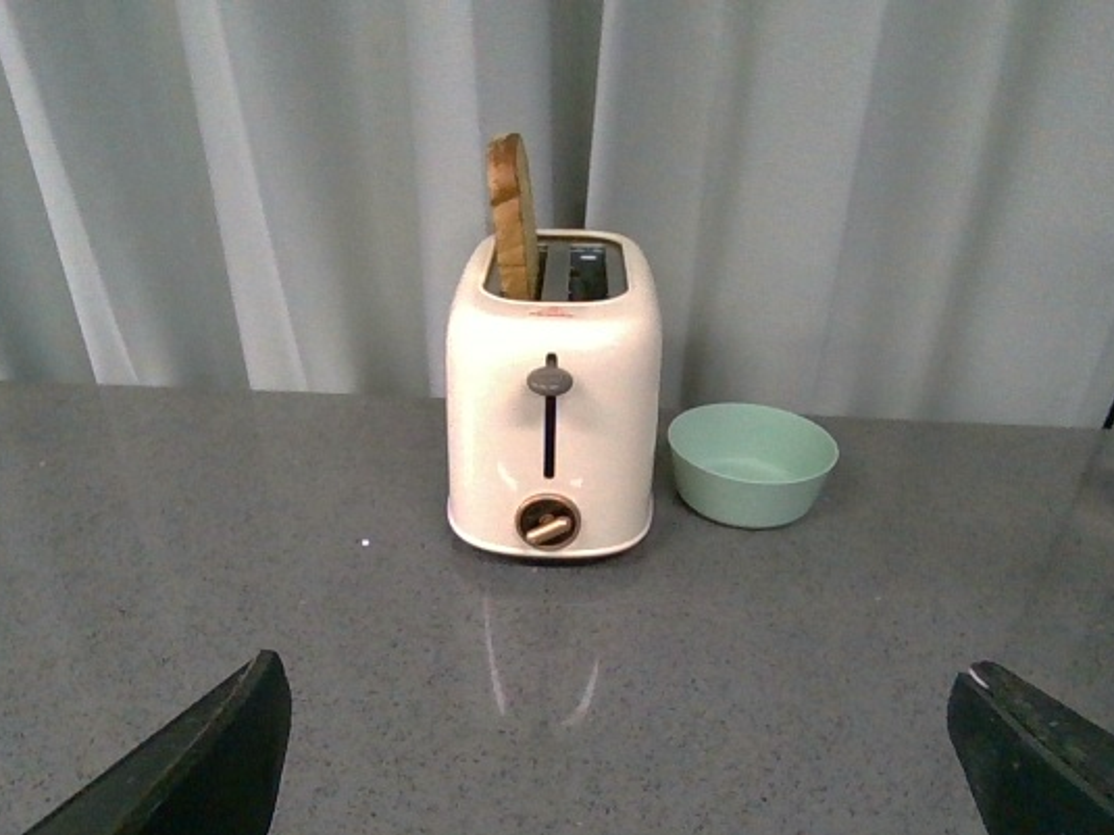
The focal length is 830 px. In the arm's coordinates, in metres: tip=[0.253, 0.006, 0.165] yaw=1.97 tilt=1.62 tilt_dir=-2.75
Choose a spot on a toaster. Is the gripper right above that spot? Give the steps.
Toaster: at (554, 373)
Where the gripper would land: below the image
Error right in the image: about 0.004 m
Error up in the image: about 0.349 m
Image right, in the arm's axes = (cos(yaw), sin(yaw)) = (cos(1.97), sin(1.97)) = (-0.389, 0.921)
Image up, in the arm's axes = (-sin(yaw), cos(yaw)) = (-0.921, -0.389)
Move = error right * image right + error up * image up = 0.004 * (-0.389, 0.921) + 0.349 * (-0.921, -0.389) = (-0.323, -0.132) m
New position = tip + move = (0.253, 0.006) + (-0.323, -0.132) = (-0.070, -0.126) m
Distance to move = sqrt((-0.323)^2 + (-0.132)^2) = 0.349 m
Lined up (within 0.02 m)? 0.349 >= 0.02, so no
